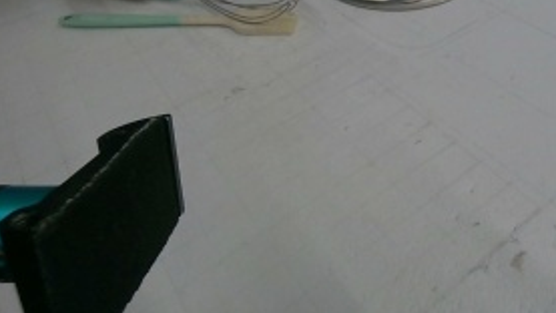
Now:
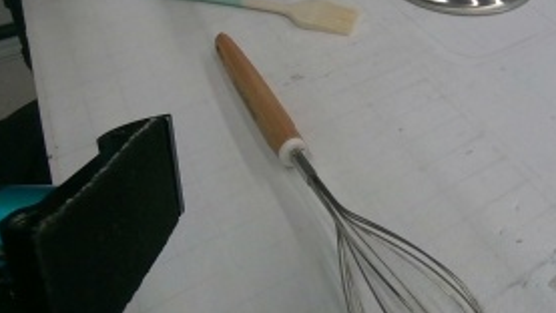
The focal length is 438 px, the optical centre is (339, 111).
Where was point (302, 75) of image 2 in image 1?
[242, 87]
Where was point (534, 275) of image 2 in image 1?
[495, 257]
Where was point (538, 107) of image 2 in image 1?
[486, 88]
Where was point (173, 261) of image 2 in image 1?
hidden
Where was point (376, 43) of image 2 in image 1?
[317, 46]
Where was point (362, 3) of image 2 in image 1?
[301, 10]
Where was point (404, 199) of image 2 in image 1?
[354, 197]
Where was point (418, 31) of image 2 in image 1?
[359, 30]
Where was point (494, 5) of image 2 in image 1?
out of view
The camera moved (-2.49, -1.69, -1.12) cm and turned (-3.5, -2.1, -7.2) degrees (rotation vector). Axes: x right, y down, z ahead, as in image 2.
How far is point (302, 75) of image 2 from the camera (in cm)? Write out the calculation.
In image 1: (242, 87)
Lens distortion: small
With the camera's turn undone = (242, 87) rotated by (3.5, 2.1, 7.2) degrees = (264, 49)
Shift in x = 264 − 302 = -38 px
Pixels from centre = 264 − 339 = -75 px
Depth = (focal length × move right − pixels from centre × move ahead) / shift = (438 × (-2.49) − (-75) × (-1.12)) / (-38) = (-1090.62 − 84) / (-38) = -1174.62 / (-38) = 30.9 cm
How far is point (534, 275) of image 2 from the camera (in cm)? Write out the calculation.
In image 1: (495, 257)
Lens distortion: small
With the camera's turn undone = (495, 257) rotated by (3.5, 2.1, 7.2) degrees = (492, 249)
Shift in x = 492 − 534 = -42 px
Pixels from centre = 492 − 339 = 153 px
Depth = (focal length × move right − pixels from centre × move ahead) / shift = (438 × (-2.49) − 153 × (-1.12)) / (-42) = (-1090.62 − (-171.36)) / (-42) = -919.26 / (-42) = 21.9 cm
